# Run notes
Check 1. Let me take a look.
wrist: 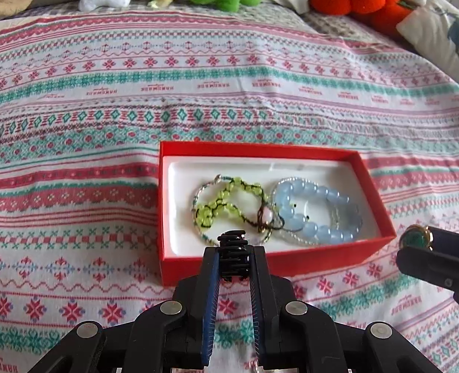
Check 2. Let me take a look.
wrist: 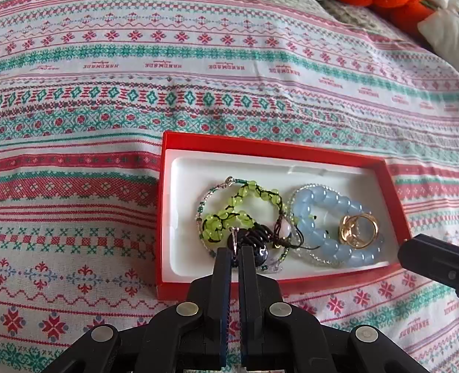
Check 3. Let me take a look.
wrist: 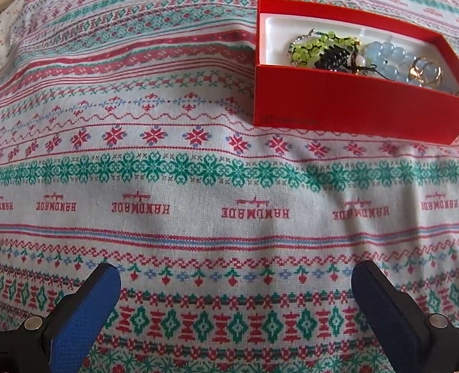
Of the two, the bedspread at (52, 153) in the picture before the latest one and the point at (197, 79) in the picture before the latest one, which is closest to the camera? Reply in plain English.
The bedspread at (52, 153) in the picture before the latest one, by the look of it.

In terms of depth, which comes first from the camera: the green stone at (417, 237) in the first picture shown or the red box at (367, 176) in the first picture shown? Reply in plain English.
The green stone is closer.

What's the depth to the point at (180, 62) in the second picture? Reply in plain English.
Somewhere near 275 millimetres.

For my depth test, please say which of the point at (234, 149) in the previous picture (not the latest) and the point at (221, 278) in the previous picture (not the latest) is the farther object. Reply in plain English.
My answer is the point at (234, 149) in the previous picture (not the latest).

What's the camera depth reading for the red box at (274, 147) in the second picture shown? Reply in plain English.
It's about 181 millimetres away.

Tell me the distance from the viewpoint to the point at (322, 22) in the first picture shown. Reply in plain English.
It's 604 millimetres away.

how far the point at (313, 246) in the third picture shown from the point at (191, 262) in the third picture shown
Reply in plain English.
Estimated: 71 millimetres.

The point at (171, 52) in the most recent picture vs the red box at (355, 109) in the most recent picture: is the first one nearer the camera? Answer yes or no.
No.

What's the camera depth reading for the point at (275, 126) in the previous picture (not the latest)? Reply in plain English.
It's about 253 millimetres away.

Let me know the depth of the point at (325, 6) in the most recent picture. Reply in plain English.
It's about 176 millimetres away.

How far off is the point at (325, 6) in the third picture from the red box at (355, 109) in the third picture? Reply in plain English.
They're about 97 millimetres apart.

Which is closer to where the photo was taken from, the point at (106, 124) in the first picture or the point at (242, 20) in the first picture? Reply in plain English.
Should be the point at (106, 124) in the first picture.

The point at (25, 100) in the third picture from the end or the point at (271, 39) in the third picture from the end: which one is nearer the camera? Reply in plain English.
The point at (25, 100) in the third picture from the end is closest.

